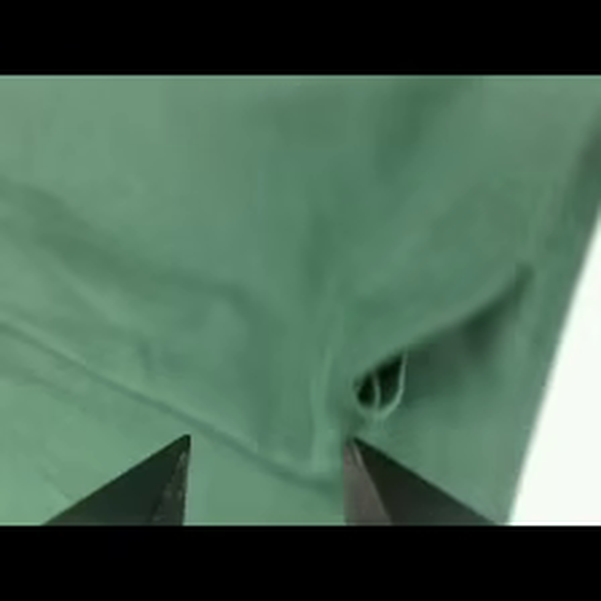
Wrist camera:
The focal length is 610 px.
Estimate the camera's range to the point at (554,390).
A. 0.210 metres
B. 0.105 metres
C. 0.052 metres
A. 0.210 metres
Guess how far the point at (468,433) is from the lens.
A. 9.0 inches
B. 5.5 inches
A. 9.0 inches
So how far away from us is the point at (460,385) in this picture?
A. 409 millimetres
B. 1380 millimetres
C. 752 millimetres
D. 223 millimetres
D. 223 millimetres
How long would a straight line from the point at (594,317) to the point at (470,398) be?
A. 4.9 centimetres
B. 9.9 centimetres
A. 4.9 centimetres
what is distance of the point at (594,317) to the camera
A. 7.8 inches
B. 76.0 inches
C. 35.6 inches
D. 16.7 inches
A. 7.8 inches
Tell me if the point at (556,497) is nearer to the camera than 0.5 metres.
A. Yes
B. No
A. Yes
